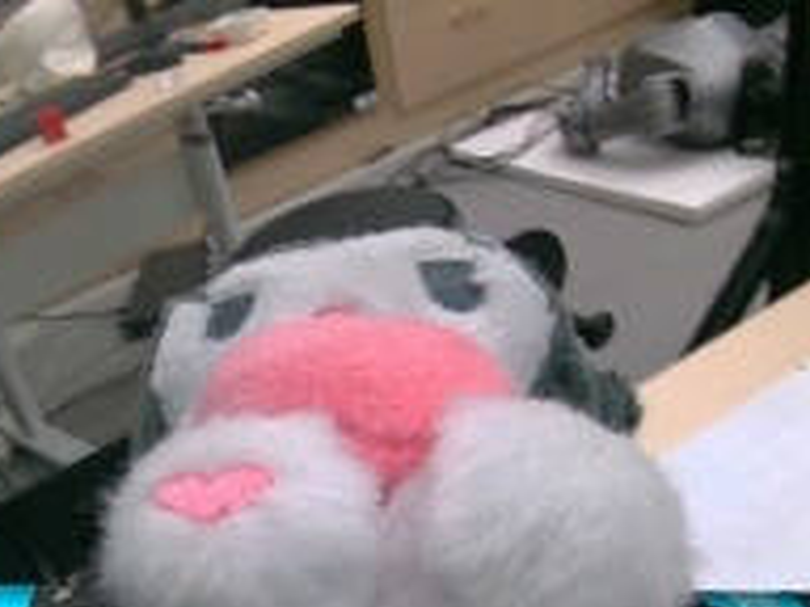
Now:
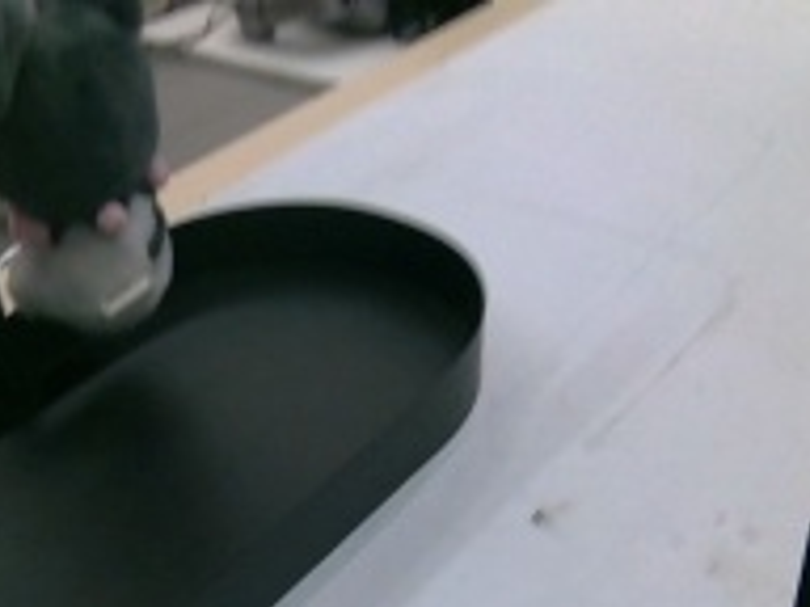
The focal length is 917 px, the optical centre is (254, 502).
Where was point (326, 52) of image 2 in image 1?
[658, 168]
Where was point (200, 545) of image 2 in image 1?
out of view
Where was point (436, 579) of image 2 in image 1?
out of view
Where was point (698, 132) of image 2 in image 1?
out of view
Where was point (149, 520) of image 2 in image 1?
out of view
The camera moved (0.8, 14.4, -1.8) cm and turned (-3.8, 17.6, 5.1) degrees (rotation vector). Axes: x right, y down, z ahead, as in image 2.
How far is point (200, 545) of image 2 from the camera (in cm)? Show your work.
Same point in image 1: out of view, so can't triangulate
Depth ≈ 28.4 cm
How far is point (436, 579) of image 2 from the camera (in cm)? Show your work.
Same point in image 1: out of view, so can't triangulate
Depth ≈ 26.3 cm
